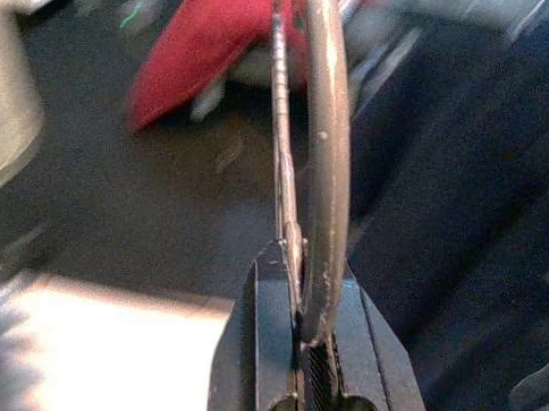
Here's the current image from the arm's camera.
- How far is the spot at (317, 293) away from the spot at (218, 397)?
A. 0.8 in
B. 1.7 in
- A.
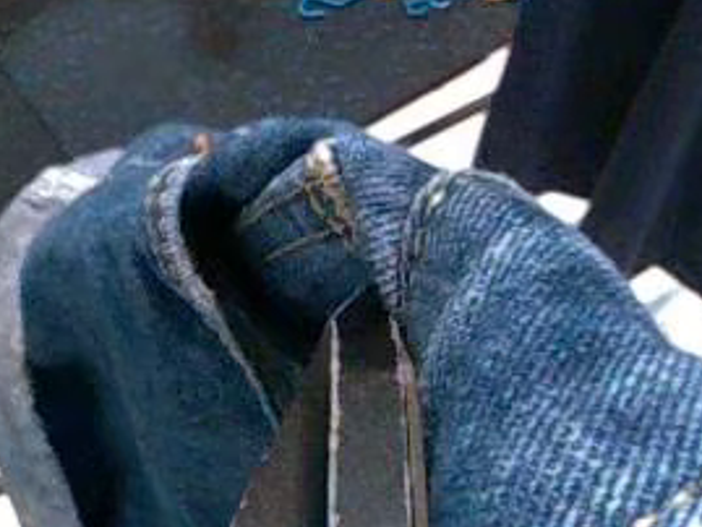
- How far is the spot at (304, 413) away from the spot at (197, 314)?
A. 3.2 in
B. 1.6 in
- B.
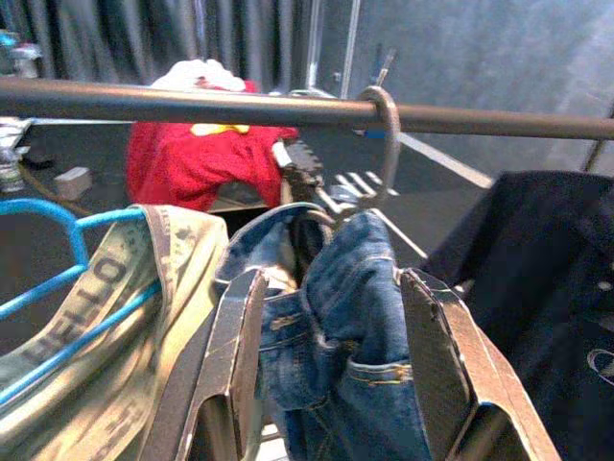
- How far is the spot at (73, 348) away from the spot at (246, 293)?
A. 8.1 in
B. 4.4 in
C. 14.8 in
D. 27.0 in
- A.
